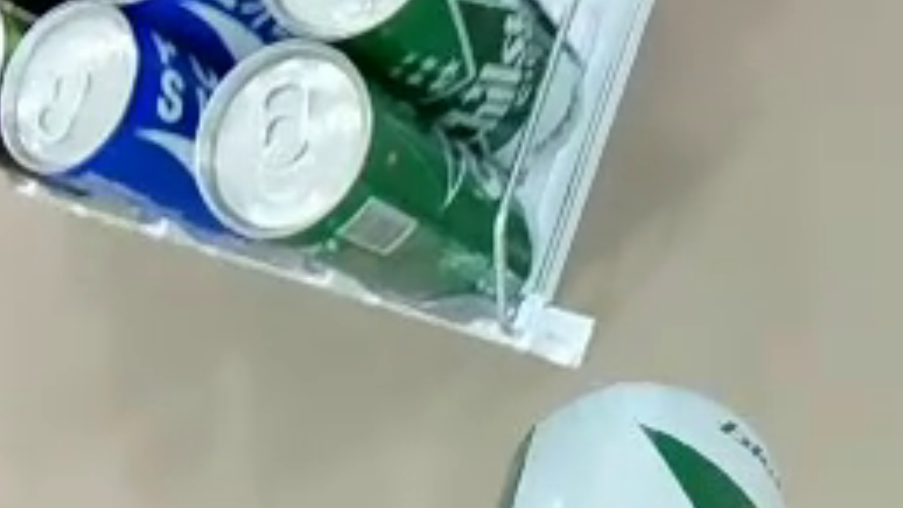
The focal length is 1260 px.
1. Hey, how wide's the green can at (313, 159)?
A) 4.6 cm B) 2.7 cm C) 7.8 cm D) 1.6 cm
A
2. How far is the blue-and-white can at (103, 96) located from the green can at (313, 159)?
A) 7.4 cm B) 13.5 cm
A
